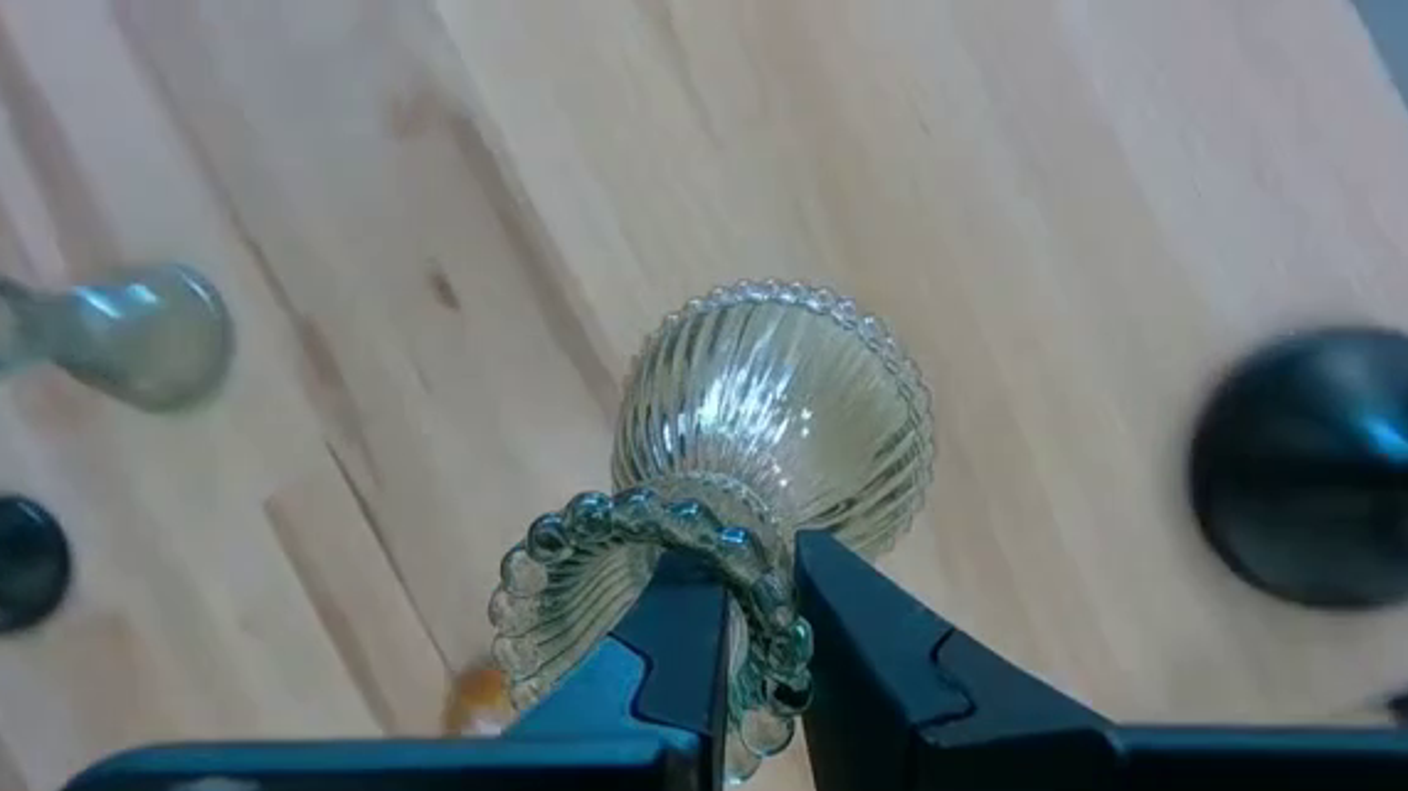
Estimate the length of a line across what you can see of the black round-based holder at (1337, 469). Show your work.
True span ≈ 6.6 cm
Edges: (1337, 328), (1337, 609)
Span in pixels = 609 - 328 = 281 px
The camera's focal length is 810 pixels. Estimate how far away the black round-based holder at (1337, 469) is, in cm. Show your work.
Depth = focal length · true span / span in pixels = 810 · 6.6 / 281 = 19.0 cm
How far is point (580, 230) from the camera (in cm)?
20.7
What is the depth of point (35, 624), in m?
0.39
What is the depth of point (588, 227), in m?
0.21
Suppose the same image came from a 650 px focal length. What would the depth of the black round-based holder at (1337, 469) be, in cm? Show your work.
Depth = focal length · true span / span in pixels = 650 · 6.6 / 281 = 15.3 cm
